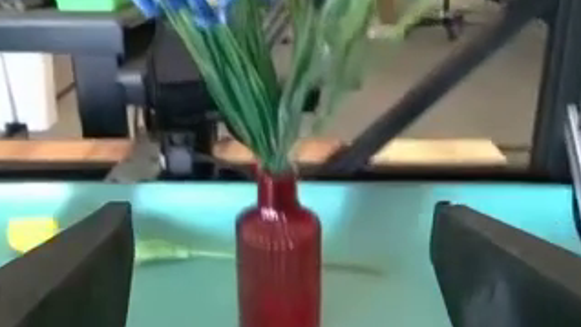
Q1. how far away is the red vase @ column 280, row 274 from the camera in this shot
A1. 39.1 centimetres.

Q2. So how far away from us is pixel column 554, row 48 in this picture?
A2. 54.1 centimetres.

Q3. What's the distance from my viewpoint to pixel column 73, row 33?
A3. 81.4 centimetres.

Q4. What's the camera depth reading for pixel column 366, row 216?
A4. 56.3 centimetres.

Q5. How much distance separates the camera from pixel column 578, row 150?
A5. 54.8 centimetres.

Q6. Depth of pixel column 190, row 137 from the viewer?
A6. 59.1 centimetres.

